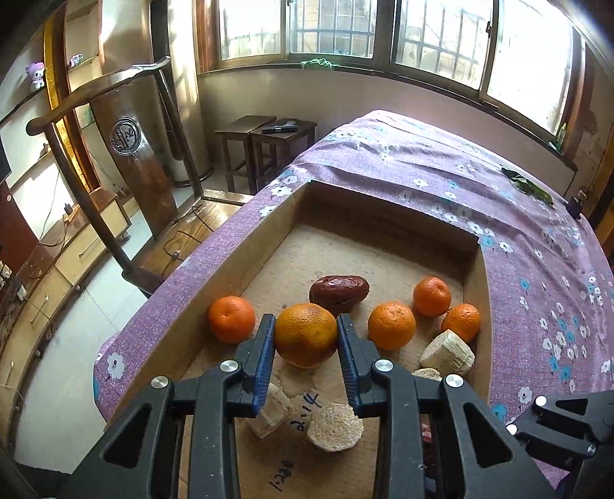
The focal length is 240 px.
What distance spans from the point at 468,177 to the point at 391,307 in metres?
0.394

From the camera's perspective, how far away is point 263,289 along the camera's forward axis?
0.642ft

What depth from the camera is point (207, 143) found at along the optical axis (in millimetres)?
1717

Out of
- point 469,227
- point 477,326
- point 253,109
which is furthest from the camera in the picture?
point 253,109

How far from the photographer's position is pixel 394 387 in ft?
0.216

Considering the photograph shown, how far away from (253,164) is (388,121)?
1025mm

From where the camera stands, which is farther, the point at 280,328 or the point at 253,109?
the point at 253,109

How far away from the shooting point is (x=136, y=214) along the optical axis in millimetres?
1445

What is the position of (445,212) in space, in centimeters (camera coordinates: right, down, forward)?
(19.8, -6.6, 29.0)

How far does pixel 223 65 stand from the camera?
1305mm

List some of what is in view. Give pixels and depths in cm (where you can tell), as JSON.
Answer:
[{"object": "orange", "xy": [306, 335], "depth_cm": 10.3}, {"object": "box", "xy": [246, 253], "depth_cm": 18.8}, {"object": "bed", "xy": [537, 230]}]

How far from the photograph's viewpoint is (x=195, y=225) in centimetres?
62.6

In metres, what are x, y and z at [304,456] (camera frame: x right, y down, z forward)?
(-0.002, 0.123, 0.108)

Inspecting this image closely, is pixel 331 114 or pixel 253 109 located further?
pixel 253 109

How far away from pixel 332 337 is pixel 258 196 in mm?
222

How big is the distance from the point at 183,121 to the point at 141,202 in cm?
121.0

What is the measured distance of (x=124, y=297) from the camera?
39.46 inches

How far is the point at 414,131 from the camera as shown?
517mm
